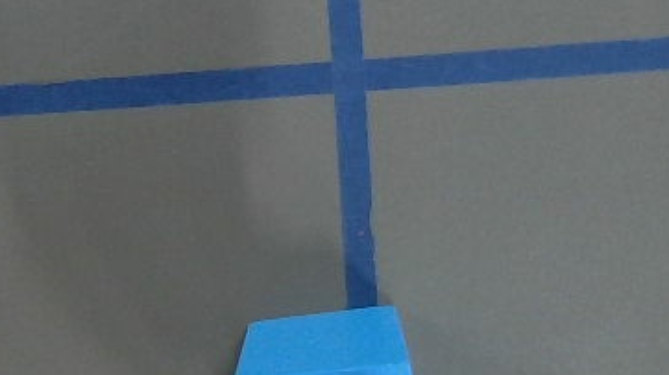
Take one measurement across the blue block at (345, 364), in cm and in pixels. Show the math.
True size ≈ 4.9 cm
Endpoints: (237, 364), (411, 364)
Apparent size = 411 − 237 = 174 px
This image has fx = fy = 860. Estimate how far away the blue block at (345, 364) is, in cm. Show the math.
Distance = focal length × true size / apparent size = 860 × 4.9 / 174 = 24.2 cm
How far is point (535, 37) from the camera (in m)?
0.26
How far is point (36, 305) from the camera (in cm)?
28.1
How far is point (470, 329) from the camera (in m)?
0.28
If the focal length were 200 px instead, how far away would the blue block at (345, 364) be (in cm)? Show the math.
Distance = focal length × true size / apparent size = 200 × 4.9 / 174 = 5.6 cm
